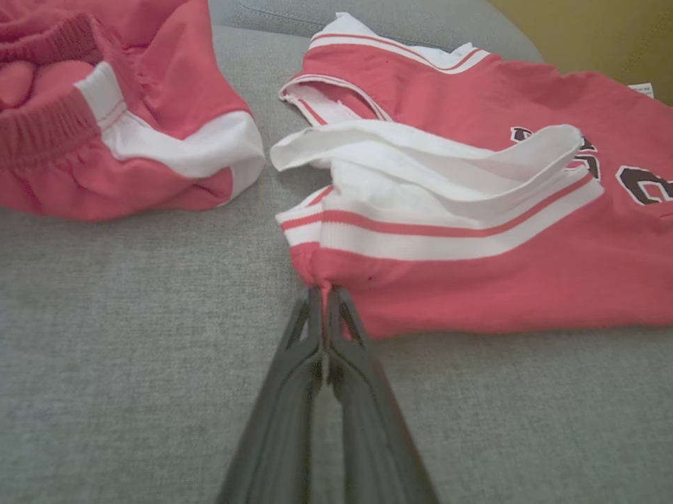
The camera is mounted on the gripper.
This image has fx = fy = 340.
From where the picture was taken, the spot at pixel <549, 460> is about 4.5 inches away.
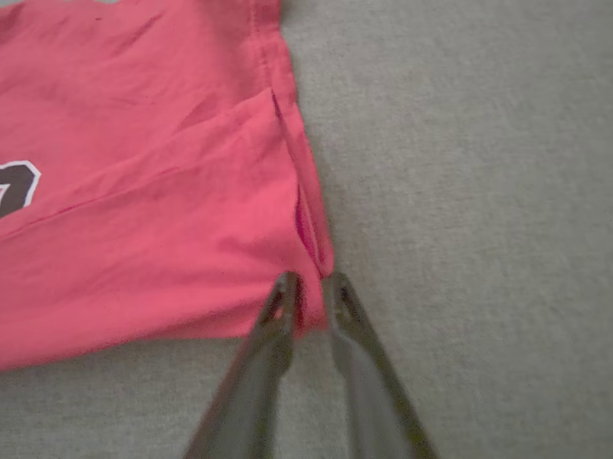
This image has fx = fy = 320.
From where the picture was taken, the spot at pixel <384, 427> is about 2.1 inches away.
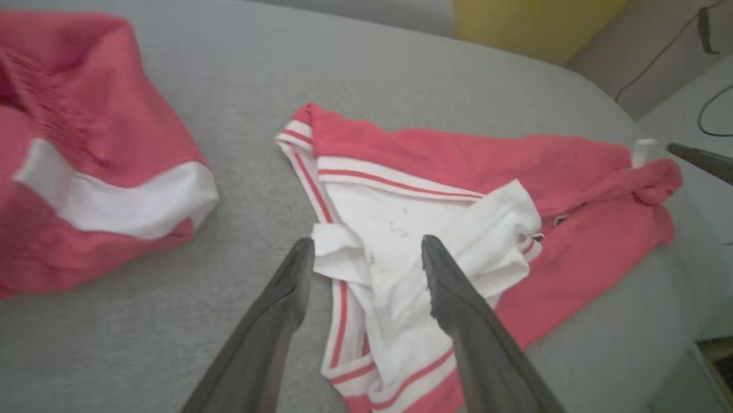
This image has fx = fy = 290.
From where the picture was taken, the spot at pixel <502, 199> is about 7.2 inches away.
